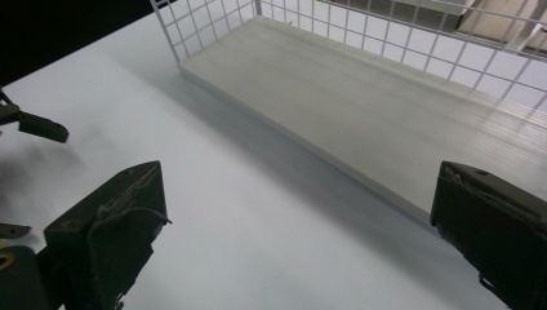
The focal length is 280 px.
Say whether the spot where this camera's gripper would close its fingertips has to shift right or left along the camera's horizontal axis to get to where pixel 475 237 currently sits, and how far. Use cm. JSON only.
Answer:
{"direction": "right", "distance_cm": 4.5}

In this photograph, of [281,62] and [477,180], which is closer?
[477,180]

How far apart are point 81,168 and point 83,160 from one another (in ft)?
0.04

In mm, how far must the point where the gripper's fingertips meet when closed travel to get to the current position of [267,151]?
165

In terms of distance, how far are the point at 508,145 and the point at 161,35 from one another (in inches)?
18.34

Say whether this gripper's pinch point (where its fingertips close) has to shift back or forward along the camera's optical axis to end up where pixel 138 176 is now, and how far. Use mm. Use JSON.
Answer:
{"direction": "back", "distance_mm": 34}

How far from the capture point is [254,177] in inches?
10.24

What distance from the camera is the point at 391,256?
204 mm

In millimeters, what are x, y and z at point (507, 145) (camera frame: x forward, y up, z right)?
(232, 8, 196)

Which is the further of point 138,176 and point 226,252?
point 226,252

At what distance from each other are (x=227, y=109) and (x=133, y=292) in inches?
7.83

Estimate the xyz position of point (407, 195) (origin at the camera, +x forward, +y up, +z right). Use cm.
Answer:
(21.4, -3.1, 10.3)

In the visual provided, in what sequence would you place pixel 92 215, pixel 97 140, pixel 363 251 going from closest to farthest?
1. pixel 92 215
2. pixel 363 251
3. pixel 97 140

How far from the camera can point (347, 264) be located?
0.20 metres

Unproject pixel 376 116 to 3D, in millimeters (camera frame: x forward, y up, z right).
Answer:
(268, 36, 99)

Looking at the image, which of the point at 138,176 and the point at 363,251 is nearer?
the point at 138,176

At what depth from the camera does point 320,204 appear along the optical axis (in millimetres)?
236

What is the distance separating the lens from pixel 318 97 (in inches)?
11.58

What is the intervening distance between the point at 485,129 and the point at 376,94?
0.10 meters

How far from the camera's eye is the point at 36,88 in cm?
38.8

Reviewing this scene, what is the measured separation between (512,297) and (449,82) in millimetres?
275

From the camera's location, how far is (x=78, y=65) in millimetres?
416

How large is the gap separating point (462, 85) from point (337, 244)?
0.21 meters

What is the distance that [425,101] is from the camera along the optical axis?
0.896ft

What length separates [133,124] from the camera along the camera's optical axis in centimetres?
32.4

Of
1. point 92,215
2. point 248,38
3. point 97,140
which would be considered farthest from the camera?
point 248,38

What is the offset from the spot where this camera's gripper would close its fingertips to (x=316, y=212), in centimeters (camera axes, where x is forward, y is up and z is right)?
(12.0, -4.1, 2.7)
